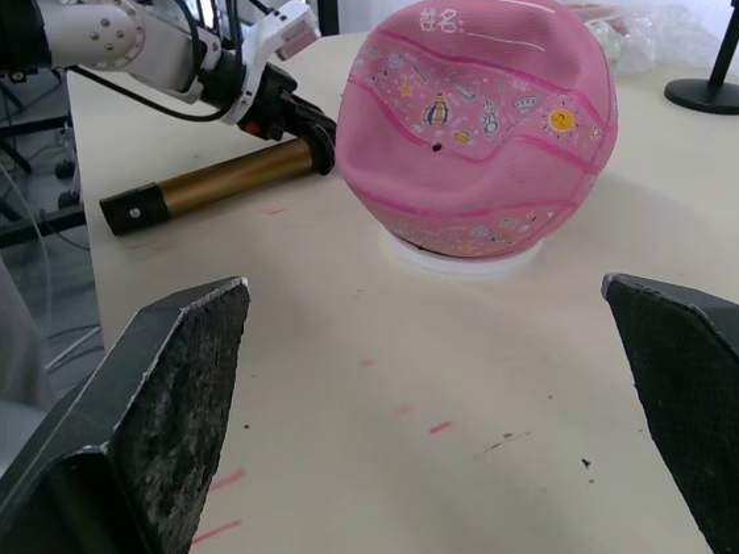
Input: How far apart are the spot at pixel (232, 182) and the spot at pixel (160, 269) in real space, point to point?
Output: Approximately 3.9 inches
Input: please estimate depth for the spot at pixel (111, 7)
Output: Approximately 13.7 inches
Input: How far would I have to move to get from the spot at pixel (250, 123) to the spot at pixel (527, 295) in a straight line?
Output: Approximately 10.9 inches
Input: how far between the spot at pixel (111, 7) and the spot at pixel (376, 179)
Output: Approximately 8.9 inches
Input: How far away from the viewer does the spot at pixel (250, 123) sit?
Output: Approximately 17.4 inches
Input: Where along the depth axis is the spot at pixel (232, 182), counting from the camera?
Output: Approximately 16.1 inches
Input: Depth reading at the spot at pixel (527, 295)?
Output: Approximately 12.2 inches
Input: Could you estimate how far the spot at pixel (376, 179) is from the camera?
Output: Approximately 11.9 inches
